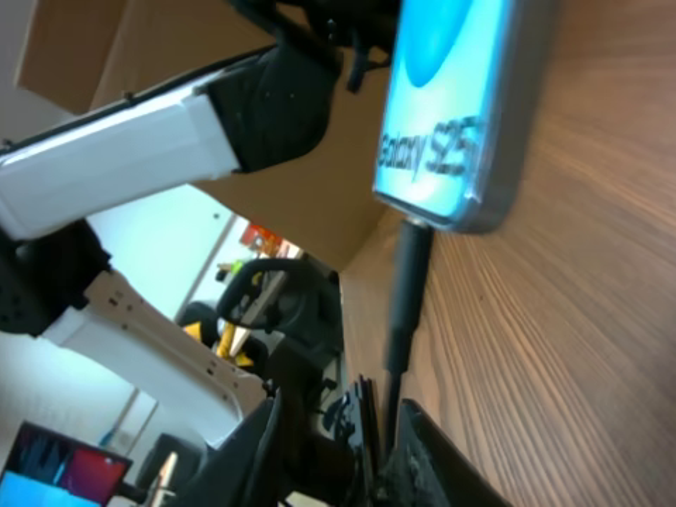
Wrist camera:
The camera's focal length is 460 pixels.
Seen from the camera, the cyan-screened smartphone lies at a depth of 68 mm.
Relative to where the gripper currently aims, the cyan-screened smartphone lies 19 mm to the right and 68 mm up.
